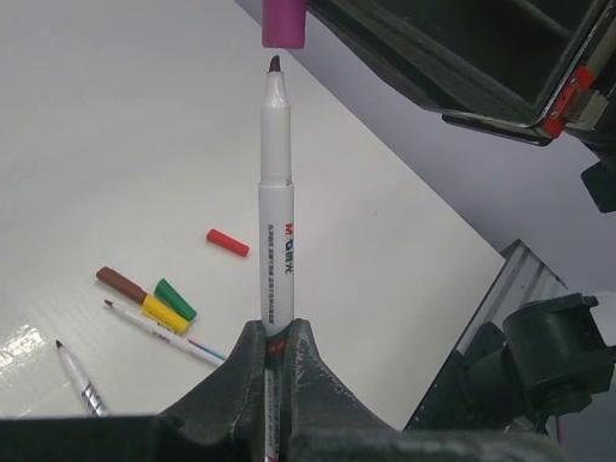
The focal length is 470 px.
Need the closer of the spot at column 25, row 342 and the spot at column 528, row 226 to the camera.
spot at column 25, row 342
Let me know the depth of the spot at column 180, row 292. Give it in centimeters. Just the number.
39.9
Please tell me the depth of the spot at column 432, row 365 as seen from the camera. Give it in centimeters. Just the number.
48.1
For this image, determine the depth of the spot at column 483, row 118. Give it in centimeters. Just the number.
14.6
